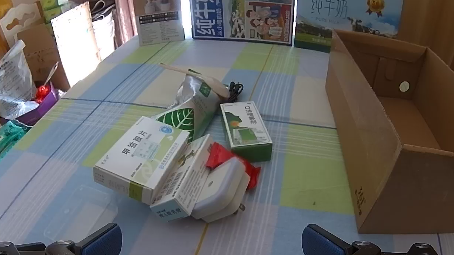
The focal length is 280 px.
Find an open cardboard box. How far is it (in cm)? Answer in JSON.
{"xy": [408, 126], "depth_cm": 41.3}
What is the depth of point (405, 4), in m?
0.562
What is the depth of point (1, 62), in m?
0.887
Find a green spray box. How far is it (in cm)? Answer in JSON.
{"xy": [246, 130], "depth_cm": 38.2}
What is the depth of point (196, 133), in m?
0.409
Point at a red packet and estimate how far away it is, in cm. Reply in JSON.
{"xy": [218, 155], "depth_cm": 34.4}
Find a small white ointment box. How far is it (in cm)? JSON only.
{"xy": [182, 185], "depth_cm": 28.6}
